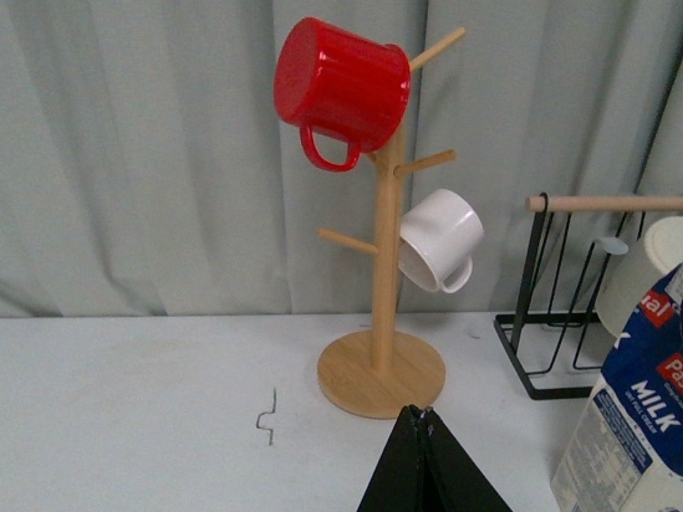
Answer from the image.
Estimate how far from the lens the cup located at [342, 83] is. 29.7 cm
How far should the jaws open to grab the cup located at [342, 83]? 8.7 cm
